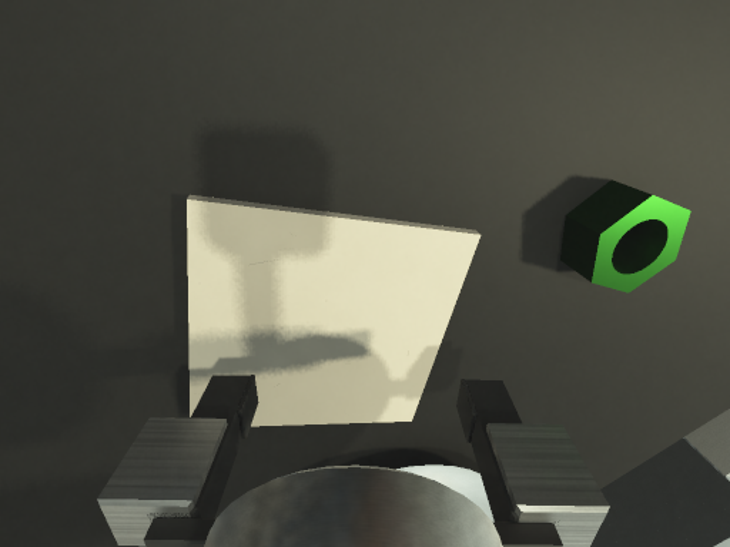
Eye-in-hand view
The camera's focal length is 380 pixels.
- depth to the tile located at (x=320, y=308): 15.2 cm
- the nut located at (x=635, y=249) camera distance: 16.3 cm
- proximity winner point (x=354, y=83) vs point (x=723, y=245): Point (x=354, y=83)
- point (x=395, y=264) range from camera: 14.9 cm
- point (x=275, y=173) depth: 12.7 cm
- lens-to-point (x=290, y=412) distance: 17.8 cm
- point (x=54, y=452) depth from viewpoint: 16.7 cm
